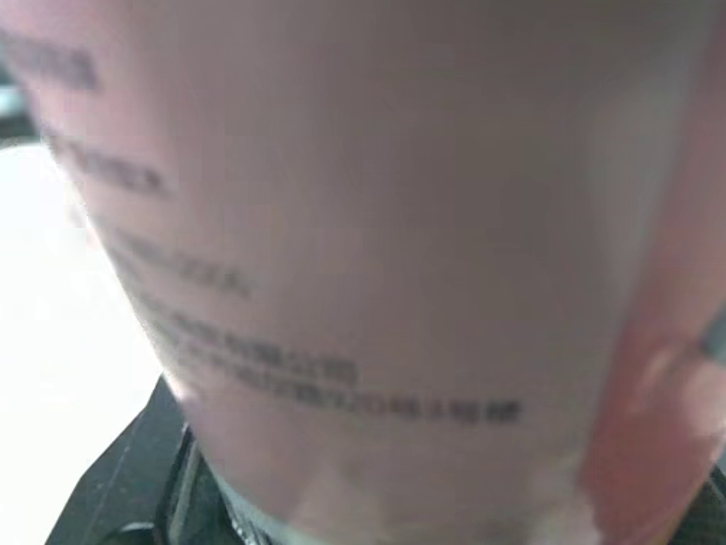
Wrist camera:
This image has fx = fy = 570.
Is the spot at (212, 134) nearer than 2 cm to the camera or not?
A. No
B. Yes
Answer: A. No
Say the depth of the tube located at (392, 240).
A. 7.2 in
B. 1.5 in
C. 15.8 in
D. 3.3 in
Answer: B. 1.5 in
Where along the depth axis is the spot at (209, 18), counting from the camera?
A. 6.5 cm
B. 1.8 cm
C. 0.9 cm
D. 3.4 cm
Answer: D. 3.4 cm
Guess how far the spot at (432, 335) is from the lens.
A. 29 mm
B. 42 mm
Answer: B. 42 mm
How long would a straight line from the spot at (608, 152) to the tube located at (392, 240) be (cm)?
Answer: 1.4 cm
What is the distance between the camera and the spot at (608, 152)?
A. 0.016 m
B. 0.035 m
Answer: B. 0.035 m
